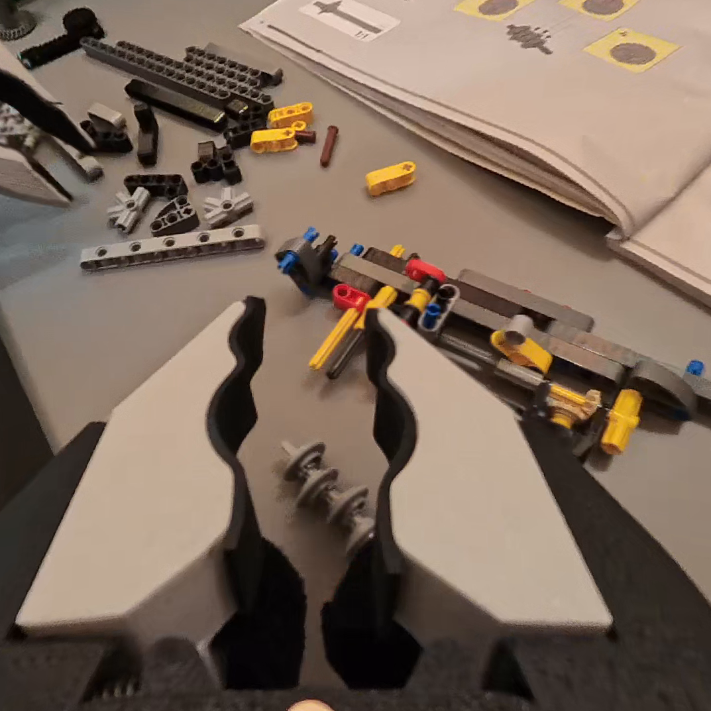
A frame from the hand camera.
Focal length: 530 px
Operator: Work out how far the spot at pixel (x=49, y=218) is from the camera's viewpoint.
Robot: 263 millimetres
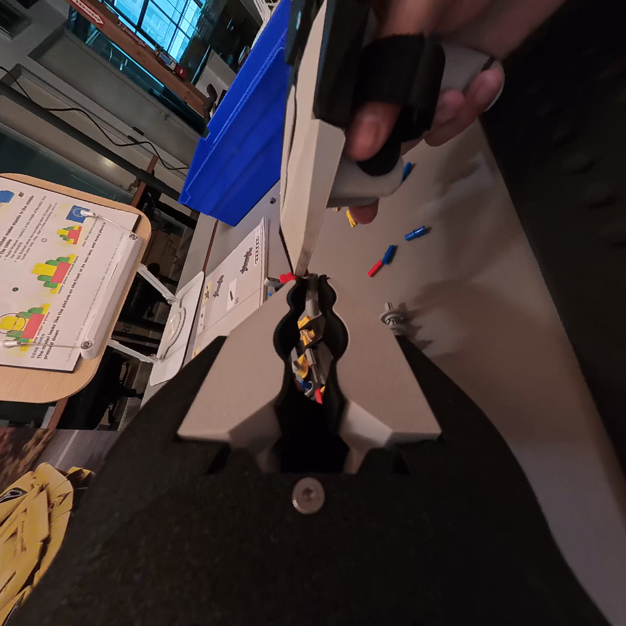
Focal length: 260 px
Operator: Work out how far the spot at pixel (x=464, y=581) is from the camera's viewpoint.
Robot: 40 millimetres
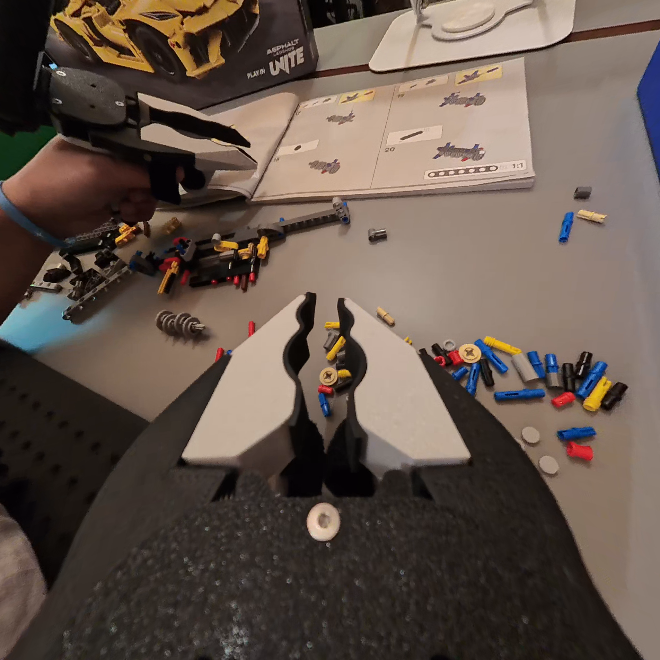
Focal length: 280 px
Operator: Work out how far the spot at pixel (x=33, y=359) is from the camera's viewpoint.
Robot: 276 millimetres
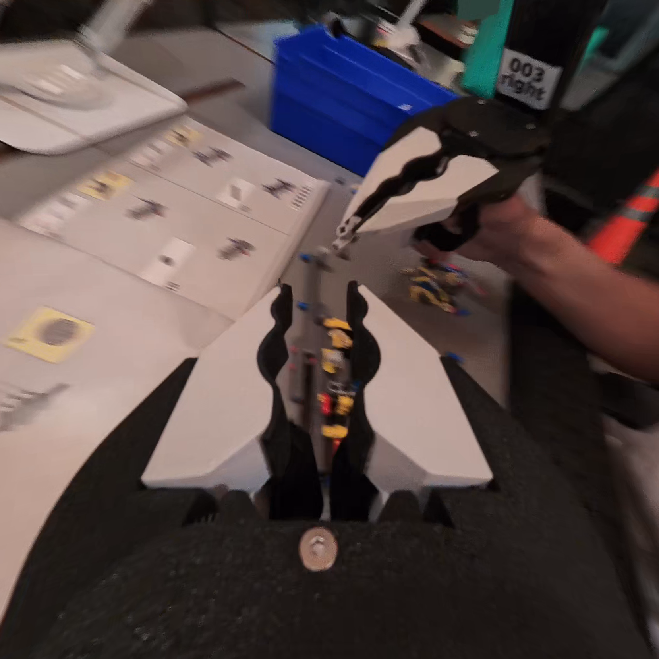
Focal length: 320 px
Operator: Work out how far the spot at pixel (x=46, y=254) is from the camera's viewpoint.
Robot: 225 millimetres
